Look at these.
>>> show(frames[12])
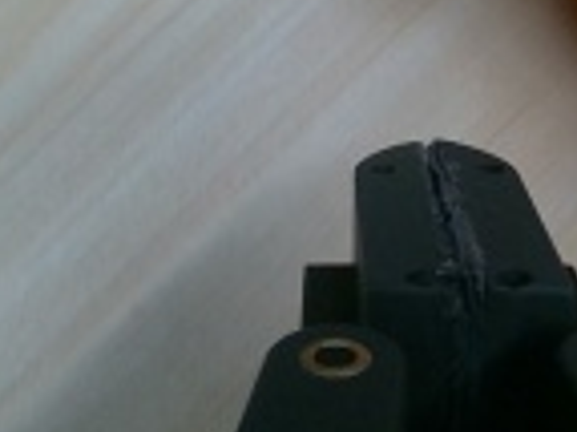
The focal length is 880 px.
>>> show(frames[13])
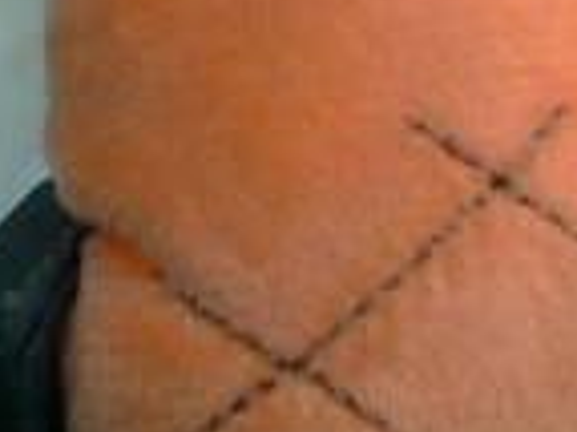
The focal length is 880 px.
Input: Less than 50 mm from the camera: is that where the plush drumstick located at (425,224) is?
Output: No
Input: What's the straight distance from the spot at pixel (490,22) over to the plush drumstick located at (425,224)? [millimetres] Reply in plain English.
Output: Approximately 15 mm.
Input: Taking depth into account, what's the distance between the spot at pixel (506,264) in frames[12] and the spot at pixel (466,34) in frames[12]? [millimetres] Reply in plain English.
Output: My estimate is 85 mm.
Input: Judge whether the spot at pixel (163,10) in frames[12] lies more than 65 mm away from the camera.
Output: Yes
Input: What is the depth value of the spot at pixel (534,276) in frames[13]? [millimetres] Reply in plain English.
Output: 60 mm from the camera.
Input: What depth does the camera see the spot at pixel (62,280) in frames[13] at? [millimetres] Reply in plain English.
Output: The depth is 75 mm.
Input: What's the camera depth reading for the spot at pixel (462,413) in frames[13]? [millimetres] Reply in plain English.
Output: It's 60 mm away.
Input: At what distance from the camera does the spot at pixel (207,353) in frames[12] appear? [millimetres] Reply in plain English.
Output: 137 mm.
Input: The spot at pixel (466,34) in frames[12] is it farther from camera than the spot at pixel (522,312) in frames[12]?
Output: Yes
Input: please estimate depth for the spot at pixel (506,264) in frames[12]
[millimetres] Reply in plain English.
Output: I'd say 81 mm.
